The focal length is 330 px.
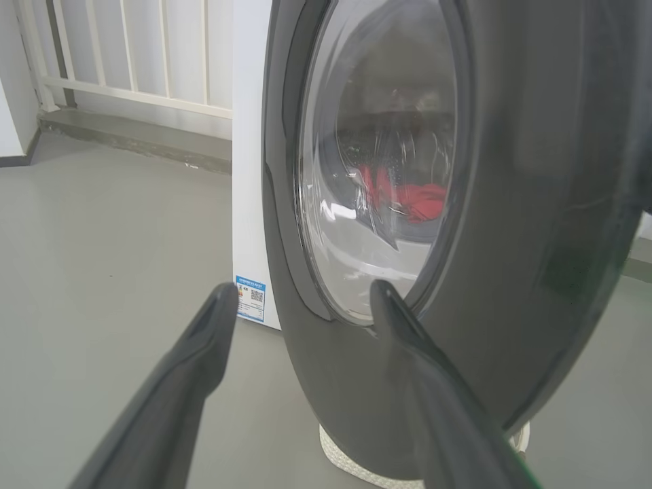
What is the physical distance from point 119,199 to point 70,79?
794 mm

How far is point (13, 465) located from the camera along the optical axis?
442 mm

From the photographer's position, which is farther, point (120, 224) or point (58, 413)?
point (120, 224)

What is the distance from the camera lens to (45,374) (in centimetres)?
56.5

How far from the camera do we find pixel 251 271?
2.127ft

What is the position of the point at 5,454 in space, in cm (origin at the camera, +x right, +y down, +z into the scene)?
(-48.6, 32.0, 45.1)

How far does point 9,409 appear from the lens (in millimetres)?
505

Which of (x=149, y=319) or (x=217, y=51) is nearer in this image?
(x=149, y=319)

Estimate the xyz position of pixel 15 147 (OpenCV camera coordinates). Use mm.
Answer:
(-1243, -391, 1195)

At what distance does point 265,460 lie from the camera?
51.4 cm

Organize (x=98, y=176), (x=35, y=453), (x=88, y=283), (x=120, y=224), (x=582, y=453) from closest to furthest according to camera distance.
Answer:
(x=35, y=453) → (x=582, y=453) → (x=88, y=283) → (x=120, y=224) → (x=98, y=176)

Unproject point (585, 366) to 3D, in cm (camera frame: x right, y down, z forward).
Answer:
(57.1, 27.0, 75.8)

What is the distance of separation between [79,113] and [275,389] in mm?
1731

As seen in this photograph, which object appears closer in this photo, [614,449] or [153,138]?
[614,449]

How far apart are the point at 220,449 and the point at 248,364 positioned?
6.51 inches

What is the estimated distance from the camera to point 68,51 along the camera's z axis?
1.329 m

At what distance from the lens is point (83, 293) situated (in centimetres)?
74.1

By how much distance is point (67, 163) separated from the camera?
1328 millimetres

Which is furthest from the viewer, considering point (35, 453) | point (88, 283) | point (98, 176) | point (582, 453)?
point (98, 176)

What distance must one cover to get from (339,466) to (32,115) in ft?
5.951

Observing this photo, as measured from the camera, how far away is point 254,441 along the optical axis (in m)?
0.534

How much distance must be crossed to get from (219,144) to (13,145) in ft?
2.642

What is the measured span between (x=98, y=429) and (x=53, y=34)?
167.2 centimetres
